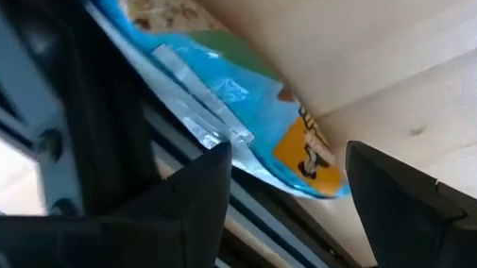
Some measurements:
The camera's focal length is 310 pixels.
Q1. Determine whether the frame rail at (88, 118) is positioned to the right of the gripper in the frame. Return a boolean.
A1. False

